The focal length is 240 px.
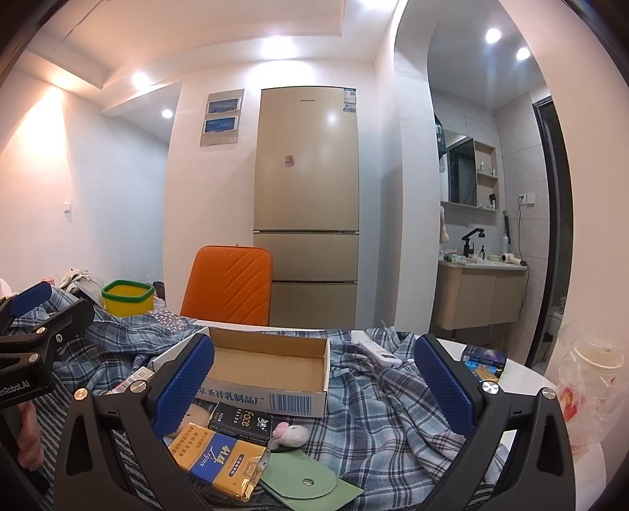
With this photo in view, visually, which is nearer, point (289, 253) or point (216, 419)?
point (216, 419)

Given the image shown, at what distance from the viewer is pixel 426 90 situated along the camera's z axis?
110.3 centimetres

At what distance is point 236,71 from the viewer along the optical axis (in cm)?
148.3

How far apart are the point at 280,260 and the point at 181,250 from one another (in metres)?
1.017

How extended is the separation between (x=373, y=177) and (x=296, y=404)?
165.1 cm

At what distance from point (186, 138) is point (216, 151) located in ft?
1.099

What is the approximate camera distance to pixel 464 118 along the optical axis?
5.011ft

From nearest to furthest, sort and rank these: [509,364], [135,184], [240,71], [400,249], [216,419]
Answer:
1. [216,419]
2. [509,364]
3. [400,249]
4. [240,71]
5. [135,184]

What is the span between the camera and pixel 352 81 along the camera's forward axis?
1.509m

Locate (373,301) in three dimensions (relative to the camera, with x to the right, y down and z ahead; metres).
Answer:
(0.439, 0.267, 1.742)

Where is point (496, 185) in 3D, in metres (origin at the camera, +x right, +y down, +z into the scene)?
(1.577, -0.689, 1.566)

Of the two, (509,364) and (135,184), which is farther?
(135,184)

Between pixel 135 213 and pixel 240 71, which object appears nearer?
pixel 240 71

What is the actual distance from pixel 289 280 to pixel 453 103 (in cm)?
205.1

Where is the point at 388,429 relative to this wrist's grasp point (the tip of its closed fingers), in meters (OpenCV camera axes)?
(0.086, 0.156, 0.096)

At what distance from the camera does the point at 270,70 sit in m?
1.489

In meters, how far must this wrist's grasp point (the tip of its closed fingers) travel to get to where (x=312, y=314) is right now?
1.102

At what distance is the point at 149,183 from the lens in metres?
2.779

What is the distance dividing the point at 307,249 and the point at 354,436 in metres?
0.989

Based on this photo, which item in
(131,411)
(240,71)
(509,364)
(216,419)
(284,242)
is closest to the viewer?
(131,411)

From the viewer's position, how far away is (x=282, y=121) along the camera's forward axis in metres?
1.084

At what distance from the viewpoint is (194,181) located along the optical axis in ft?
5.302

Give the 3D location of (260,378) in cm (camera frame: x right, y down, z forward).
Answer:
(-8.3, 17.6, 34.0)

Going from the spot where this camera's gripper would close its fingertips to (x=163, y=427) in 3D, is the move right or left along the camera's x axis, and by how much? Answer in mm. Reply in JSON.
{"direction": "left", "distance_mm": 51}

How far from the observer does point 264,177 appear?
1.126m

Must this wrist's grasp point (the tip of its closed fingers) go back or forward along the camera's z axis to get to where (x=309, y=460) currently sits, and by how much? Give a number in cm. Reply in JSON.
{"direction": "forward", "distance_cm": 5.6}

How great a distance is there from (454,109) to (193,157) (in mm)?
2236
